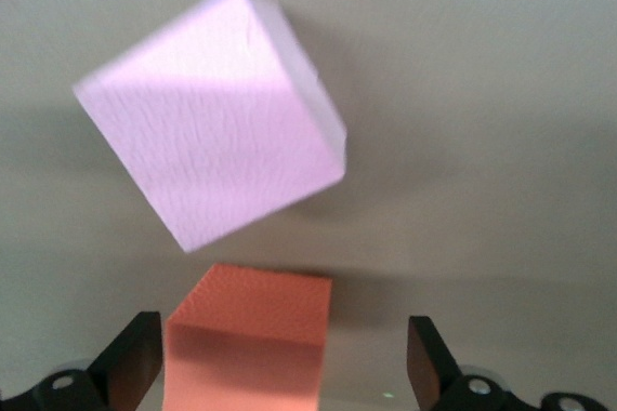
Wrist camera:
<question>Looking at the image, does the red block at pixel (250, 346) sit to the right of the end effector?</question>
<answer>No.</answer>
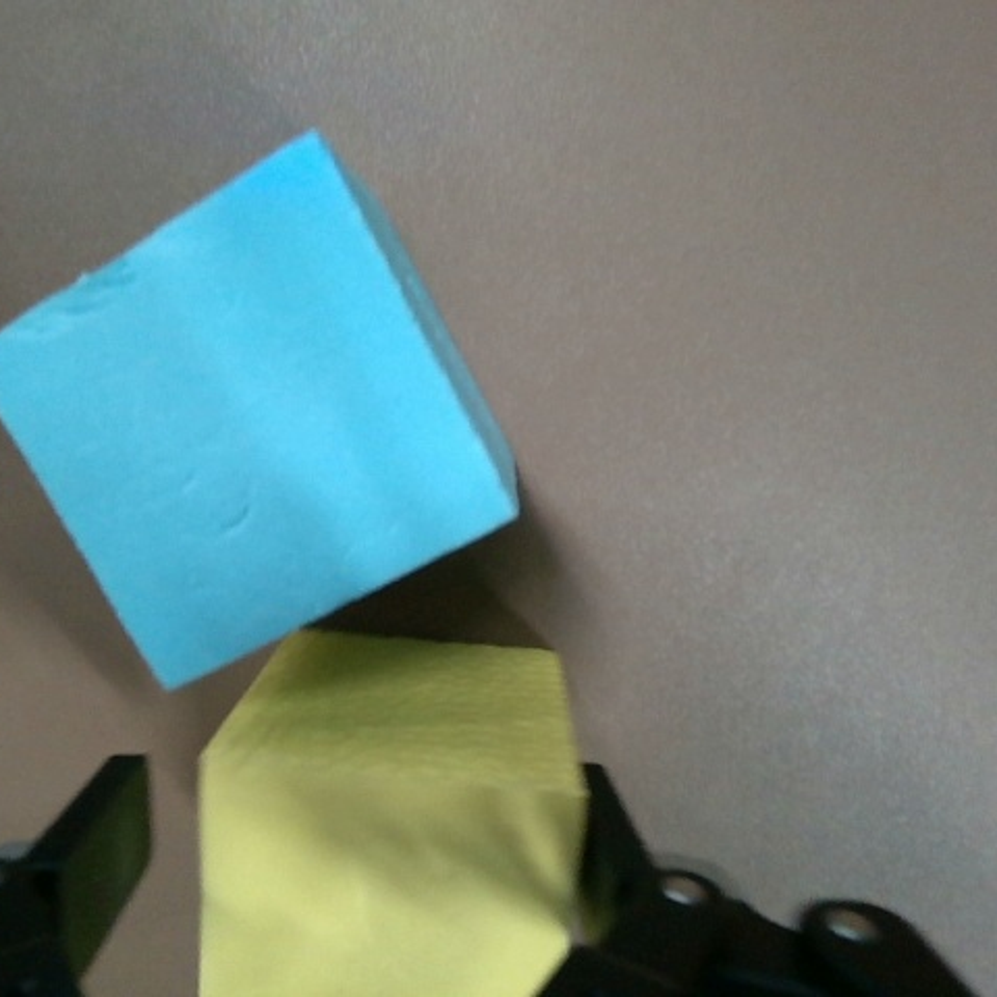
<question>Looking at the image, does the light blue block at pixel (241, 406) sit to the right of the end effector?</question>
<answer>No.</answer>
